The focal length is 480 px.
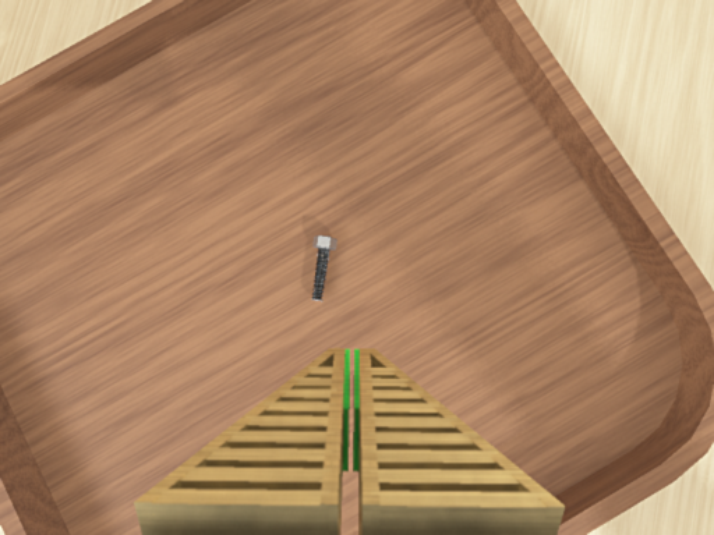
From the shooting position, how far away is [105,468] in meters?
0.214

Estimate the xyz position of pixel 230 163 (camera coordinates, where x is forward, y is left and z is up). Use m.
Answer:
(0.228, 0.060, 0.050)

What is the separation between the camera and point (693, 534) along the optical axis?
0.204 m

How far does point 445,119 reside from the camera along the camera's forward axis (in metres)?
0.226

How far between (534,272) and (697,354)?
72mm

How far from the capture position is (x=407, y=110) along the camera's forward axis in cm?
22.7

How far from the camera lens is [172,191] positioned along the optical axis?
0.746 ft

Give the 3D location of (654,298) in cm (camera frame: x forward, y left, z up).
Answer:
(21.3, -13.3, -1.4)

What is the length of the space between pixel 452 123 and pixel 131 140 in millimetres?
154

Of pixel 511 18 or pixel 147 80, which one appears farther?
pixel 147 80

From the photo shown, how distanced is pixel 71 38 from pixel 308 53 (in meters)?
0.122

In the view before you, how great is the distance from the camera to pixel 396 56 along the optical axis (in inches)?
9.07

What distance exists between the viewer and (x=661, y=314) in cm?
21.2

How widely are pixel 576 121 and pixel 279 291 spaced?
0.149 meters

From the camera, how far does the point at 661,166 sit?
22.2cm

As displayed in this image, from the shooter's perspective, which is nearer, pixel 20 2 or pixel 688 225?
pixel 688 225
